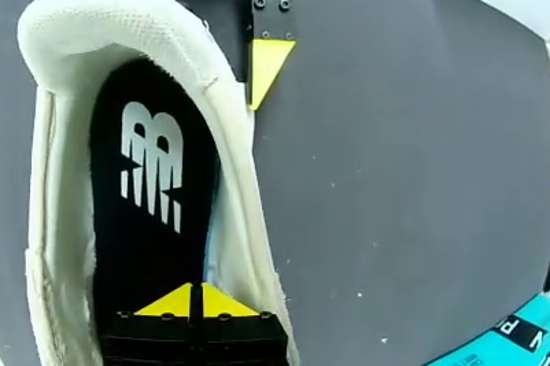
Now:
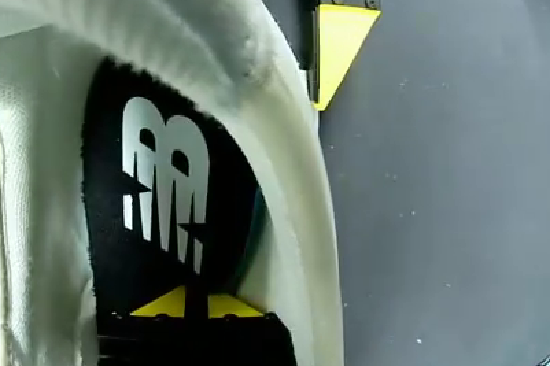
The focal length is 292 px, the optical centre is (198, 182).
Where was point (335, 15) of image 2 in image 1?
[263, 47]
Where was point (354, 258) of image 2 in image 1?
[289, 221]
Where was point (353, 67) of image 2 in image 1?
[276, 81]
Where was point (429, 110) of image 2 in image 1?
[341, 108]
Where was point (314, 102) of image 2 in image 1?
[249, 104]
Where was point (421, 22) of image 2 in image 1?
[337, 44]
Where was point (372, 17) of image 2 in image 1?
[289, 46]
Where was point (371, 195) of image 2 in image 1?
[297, 172]
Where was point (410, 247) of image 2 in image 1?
[335, 212]
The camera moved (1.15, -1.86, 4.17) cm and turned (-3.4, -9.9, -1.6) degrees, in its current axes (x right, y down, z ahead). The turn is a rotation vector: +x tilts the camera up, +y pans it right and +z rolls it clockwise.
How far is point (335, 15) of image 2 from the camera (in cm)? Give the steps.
Match in image 1: (263, 47)
Lens distortion: too large to triangulate
Depth by eye ≈ 7.0 cm
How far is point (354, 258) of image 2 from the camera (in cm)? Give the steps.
Match in image 1: (289, 221)
Lens distortion: too large to triangulate
Depth by eye ≈ 11.5 cm
